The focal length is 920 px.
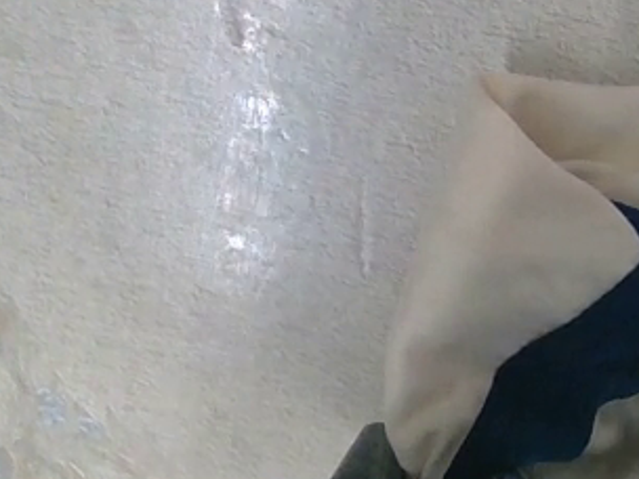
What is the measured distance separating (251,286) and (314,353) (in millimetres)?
16

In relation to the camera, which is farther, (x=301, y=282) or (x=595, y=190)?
(x=301, y=282)

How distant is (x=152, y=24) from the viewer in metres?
0.145

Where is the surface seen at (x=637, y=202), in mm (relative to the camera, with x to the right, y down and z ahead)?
(46, -5, 126)

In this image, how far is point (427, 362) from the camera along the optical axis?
0.403ft

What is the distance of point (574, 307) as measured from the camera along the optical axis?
0.118 metres

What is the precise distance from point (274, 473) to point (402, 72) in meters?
0.078

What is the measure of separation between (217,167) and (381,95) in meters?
0.030

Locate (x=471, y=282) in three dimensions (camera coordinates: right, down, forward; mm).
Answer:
(21, 6, 121)

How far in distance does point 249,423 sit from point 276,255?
3.4cm

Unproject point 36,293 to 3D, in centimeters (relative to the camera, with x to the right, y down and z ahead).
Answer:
(-4.9, 0.9, 16.9)

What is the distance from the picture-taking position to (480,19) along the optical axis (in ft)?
0.426

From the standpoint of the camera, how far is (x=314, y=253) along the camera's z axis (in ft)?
0.496

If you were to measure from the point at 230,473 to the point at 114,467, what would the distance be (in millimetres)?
23

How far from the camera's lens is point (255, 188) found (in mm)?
150

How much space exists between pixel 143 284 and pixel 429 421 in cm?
6.2

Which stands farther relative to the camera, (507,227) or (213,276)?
(213,276)

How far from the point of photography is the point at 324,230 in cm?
14.9

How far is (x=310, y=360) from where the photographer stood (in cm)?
15.9

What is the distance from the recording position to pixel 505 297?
119mm
